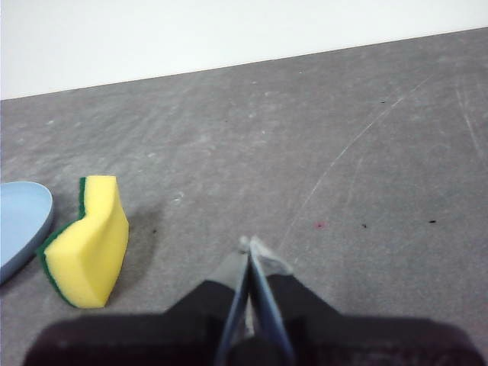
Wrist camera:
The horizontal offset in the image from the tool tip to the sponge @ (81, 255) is 5 in to the left.
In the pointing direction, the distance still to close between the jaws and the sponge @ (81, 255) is 4 in.
